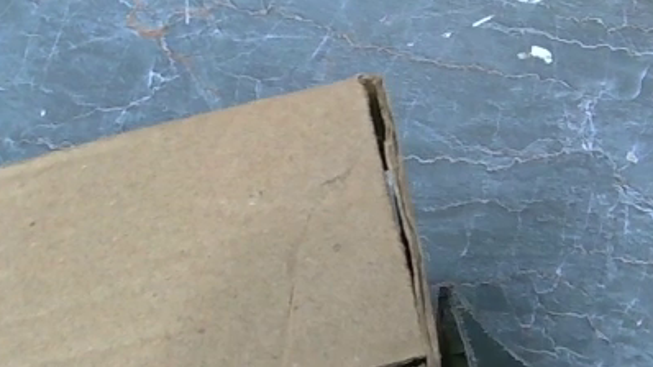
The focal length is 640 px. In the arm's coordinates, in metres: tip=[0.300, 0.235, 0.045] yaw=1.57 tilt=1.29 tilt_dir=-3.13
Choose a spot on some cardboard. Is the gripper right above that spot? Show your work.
Cardboard: pixel (184, 266)
Where the gripper would land: (399, 308)
Offset right in the picture ~ -0.028 m
Offset up in the picture ~ -0.009 m, after correcting for the viewing angle (in raw pixels, the point is above the landing spot)
Picture right, in the arm's axes = (cos(yaw), sin(yaw)) = (cos(1.57), sin(1.57)) = (0.001, 1.000)
Picture up, in the arm's axes = (-sin(yaw), cos(yaw)) = (-1.000, 0.001)
Move = offset right * picture right + offset up * picture up = -0.028 * (0.001, 1.000) + (-0.009) * (-1.000, 0.001) = (0.009, -0.028) m
Target = tip + move = (0.300, 0.235) + (0.009, -0.028) = (0.309, 0.207) m
Distance to move = sqrt(0.009**2 + (-0.028)**2) = 0.029 m
Lined up (within 0.02 m)? 0.029 >= 0.02, so no
